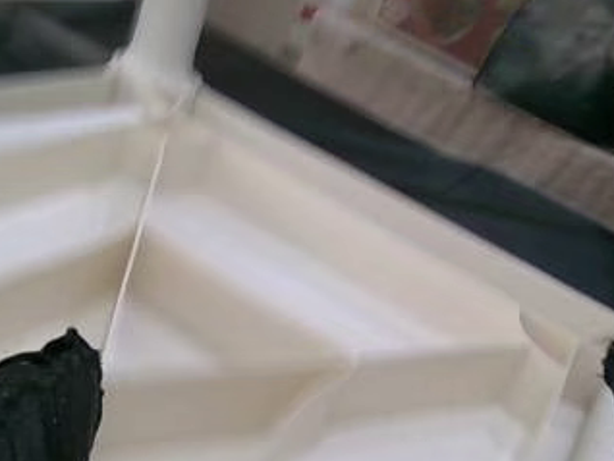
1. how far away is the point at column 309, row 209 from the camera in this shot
16.1 in
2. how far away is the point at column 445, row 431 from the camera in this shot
11.7 in
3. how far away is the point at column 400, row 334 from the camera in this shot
13.9 in
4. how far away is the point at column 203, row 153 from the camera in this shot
17.1 in
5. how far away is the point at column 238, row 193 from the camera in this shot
16.4 in
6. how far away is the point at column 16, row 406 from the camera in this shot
3.1 in
